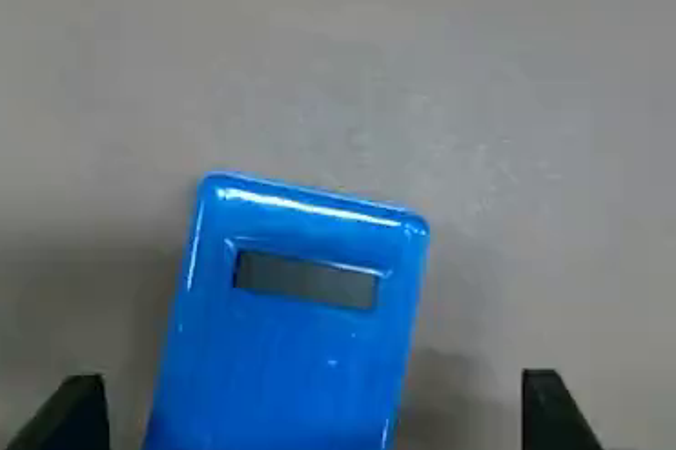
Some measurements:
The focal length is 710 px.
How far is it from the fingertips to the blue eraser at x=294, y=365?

approximately 1.0 centimetres

